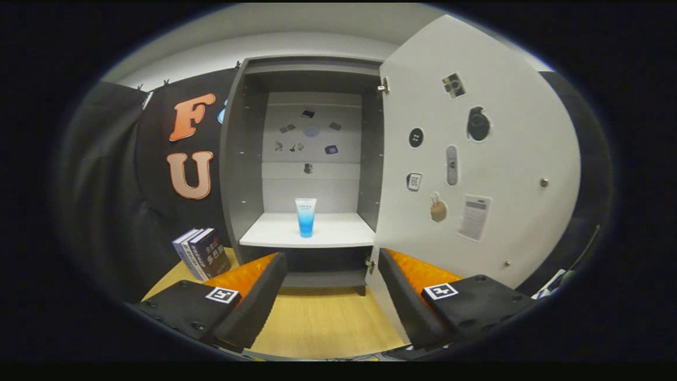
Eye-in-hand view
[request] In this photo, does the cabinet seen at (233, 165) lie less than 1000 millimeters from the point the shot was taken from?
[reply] Yes
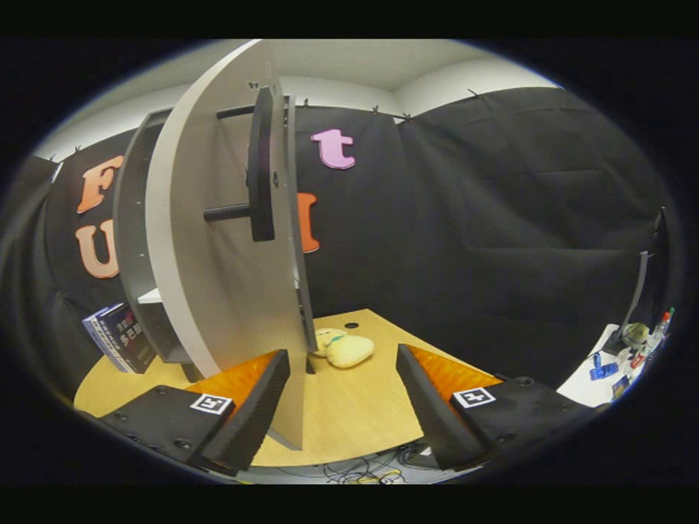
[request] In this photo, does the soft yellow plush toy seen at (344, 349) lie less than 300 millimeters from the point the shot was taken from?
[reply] No
